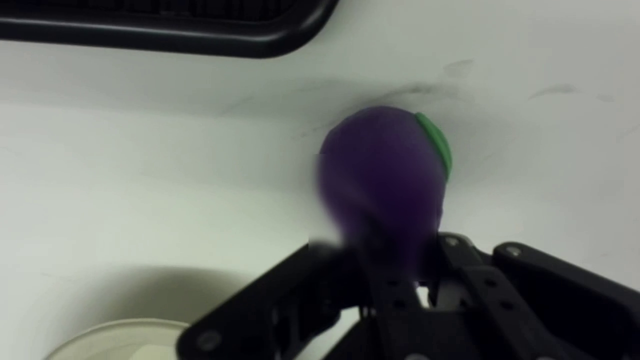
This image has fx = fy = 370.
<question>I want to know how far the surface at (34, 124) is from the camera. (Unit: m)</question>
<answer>Close to 0.189 meters.</answer>
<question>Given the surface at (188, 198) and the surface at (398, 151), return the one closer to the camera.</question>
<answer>Pretty sure it's the surface at (398, 151).</answer>
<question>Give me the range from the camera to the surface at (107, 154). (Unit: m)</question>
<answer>Estimated at 0.193 meters.</answer>
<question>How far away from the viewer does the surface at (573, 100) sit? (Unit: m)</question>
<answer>The depth is 0.180 meters.</answer>
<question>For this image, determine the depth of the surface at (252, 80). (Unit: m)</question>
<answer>The surface at (252, 80) sits about 0.181 meters away.</answer>
